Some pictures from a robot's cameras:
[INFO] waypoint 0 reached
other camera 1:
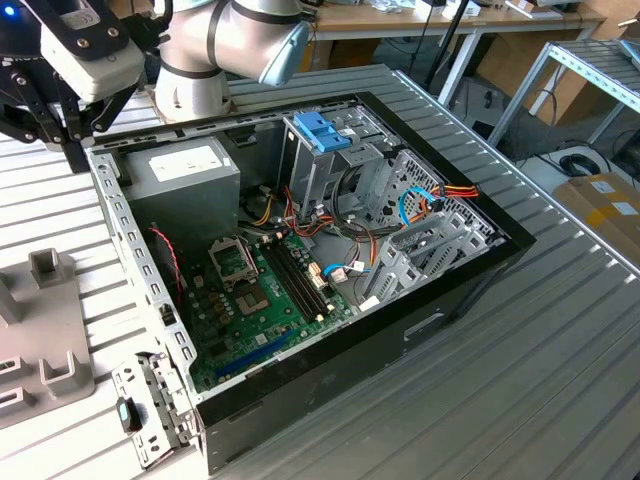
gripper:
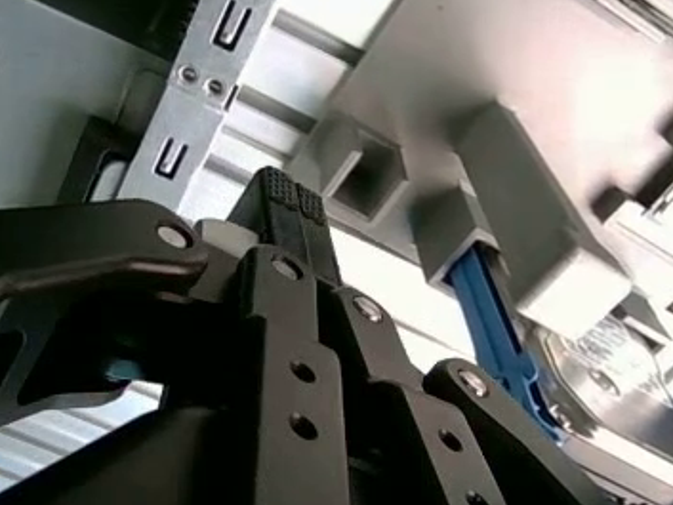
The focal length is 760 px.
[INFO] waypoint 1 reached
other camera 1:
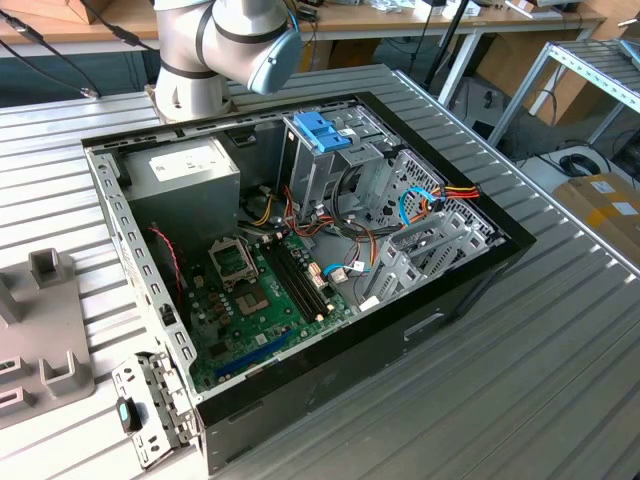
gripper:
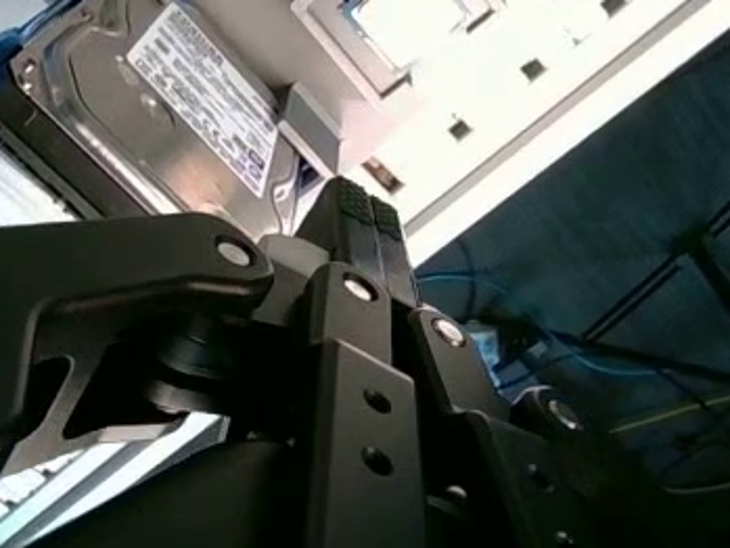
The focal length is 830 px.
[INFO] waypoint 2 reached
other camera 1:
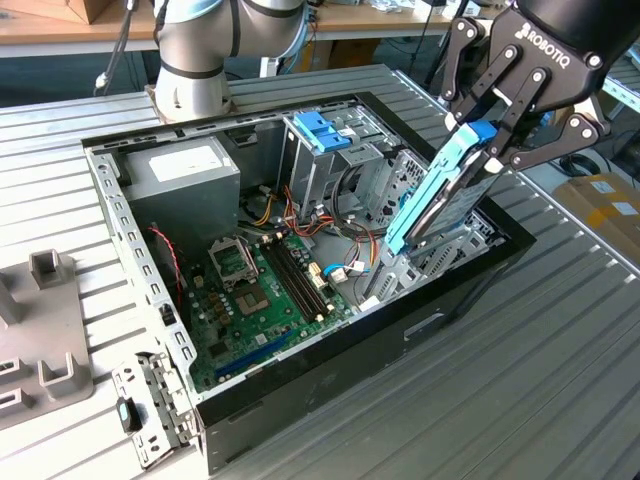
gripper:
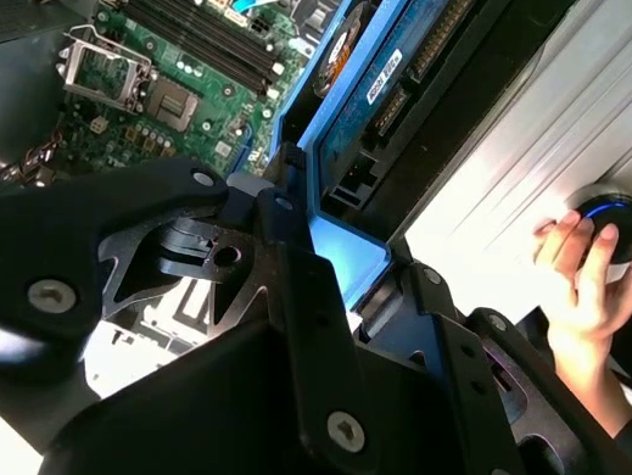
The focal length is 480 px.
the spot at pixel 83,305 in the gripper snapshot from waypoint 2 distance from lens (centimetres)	6.7
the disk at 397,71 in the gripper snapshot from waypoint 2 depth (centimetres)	13.1
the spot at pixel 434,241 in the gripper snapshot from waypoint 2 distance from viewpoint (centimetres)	50.1
